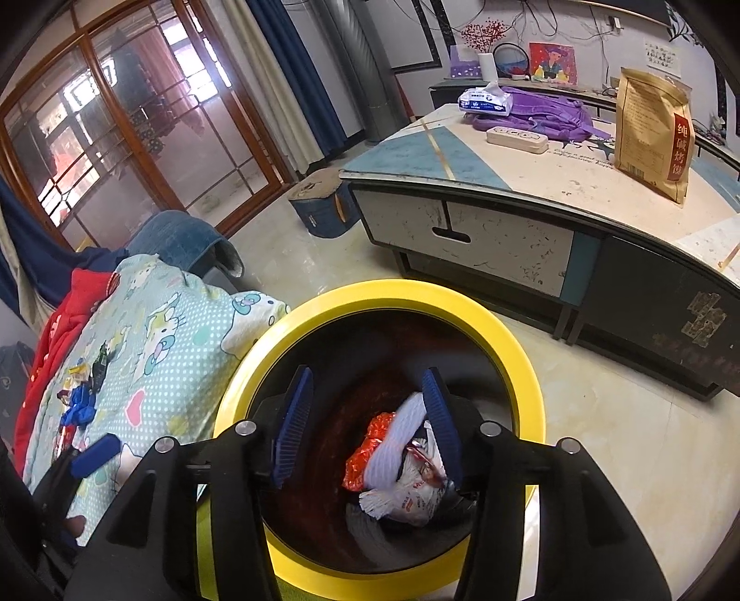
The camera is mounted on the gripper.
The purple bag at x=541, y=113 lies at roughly 54.3 cm from the camera.
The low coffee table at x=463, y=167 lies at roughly 54.3 cm from the camera.
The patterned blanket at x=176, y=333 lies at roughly 23.6 cm from the camera.
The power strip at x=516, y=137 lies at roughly 51.4 cm from the camera.
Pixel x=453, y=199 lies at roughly 55.4 cm from the camera.
